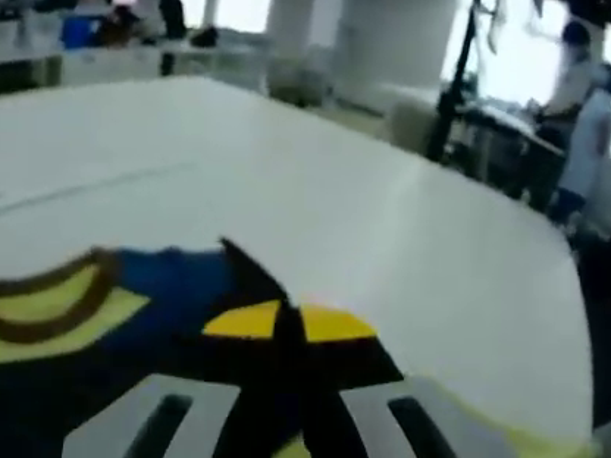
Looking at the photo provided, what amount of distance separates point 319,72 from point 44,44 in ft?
8.633

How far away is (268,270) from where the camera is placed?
0.875 feet

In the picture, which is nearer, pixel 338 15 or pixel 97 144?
pixel 97 144

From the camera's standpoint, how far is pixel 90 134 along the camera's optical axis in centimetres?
41.2

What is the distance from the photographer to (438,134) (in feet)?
2.666

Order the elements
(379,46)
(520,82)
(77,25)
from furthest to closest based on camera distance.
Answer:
(379,46), (520,82), (77,25)

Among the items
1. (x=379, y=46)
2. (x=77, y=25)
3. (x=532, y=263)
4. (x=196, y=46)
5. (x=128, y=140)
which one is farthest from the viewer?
(x=379, y=46)

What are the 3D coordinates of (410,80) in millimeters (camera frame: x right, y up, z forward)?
(1630, 2177, 4141)

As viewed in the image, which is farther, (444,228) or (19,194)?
(444,228)

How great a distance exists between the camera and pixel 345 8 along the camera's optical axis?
13.560ft

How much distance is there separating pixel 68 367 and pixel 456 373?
265 mm

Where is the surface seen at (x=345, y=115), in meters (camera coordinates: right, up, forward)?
(0.603, 1.633, 4.300)

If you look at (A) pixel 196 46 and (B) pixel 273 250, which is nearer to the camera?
(B) pixel 273 250

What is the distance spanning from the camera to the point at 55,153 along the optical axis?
334mm

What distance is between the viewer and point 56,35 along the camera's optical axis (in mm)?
1287

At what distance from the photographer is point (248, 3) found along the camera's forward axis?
15.826 ft

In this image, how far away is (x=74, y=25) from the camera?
134.9cm

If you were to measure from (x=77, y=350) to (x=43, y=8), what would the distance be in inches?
271.17

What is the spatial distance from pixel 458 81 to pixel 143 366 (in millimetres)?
880

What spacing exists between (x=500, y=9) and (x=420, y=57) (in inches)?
133.74

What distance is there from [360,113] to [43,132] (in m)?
4.769

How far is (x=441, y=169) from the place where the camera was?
0.617 meters

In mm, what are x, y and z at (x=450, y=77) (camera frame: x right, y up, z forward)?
(2150, 2093, 3789)
